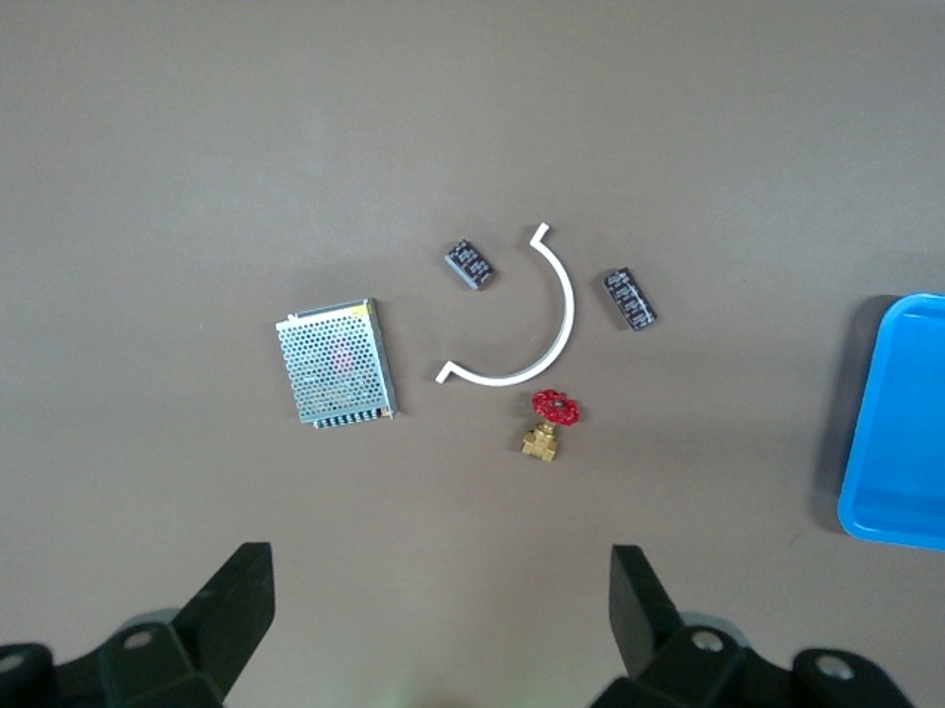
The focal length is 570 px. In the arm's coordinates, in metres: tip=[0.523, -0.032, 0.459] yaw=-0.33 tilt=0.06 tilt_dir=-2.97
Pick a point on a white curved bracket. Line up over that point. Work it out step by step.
White curved bracket: at (451, 368)
Spot straight below the gripper: (489, 367)
Offset right in the picture ≈ -0.040 m
Offset up in the picture ≈ 0.003 m
Picture right, in the arm's axes = (cos(yaw), sin(yaw)) = (cos(-0.33), sin(-0.33)) = (0.946, -0.324)
Picture up, in the arm's axes = (-sin(yaw), cos(yaw)) = (0.324, 0.946)
Move = offset right × picture right + offset up × picture up = -0.040 × (0.946, -0.324) + 0.003 × (0.324, 0.946) = (-0.037, 0.016) m
Goal = tip + move = (0.523, -0.032) + (-0.037, 0.016) = (0.486, -0.016) m
Distance to move = √((-0.037)² + 0.016²) = 0.040 m
Already lined up (within 0.02 m)? 0.040 ≥ 0.02, so no
